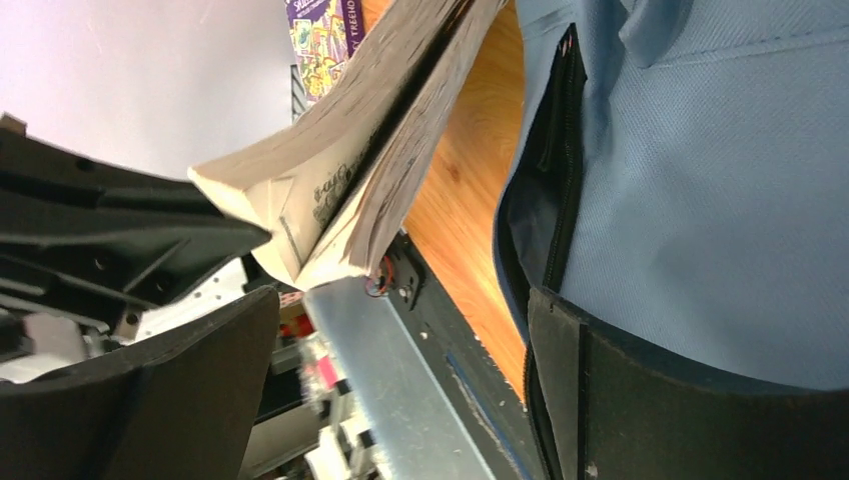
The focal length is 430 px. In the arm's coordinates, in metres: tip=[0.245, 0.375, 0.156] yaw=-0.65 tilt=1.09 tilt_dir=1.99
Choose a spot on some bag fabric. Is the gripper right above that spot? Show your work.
Bag fabric: pixel (709, 262)
Spot straight below the gripper: (566, 244)
Offset right in the picture ≈ 0.056 m
Offset up in the picture ≈ 0.016 m (as if seen from straight overhead; perspective puts the point's pixel below the landing spot)
Picture right, in the arm's axes = (cos(yaw), sin(yaw)) = (cos(-0.65), sin(-0.65)) = (0.796, -0.605)
Picture up, in the arm's axes = (-sin(yaw), cos(yaw)) = (0.605, 0.796)
Move = offset right · picture right + offset up · picture up = 0.056 · (0.796, -0.605) + 0.016 · (0.605, 0.796) = (0.054, -0.021) m
Goal = tip + move = (0.245, 0.375) + (0.054, -0.021) = (0.299, 0.354) m
Length of the move = √(0.054² + (-0.021)²) = 0.058 m
Lined up (within 0.02 m)? 0.058 ≥ 0.02, so no
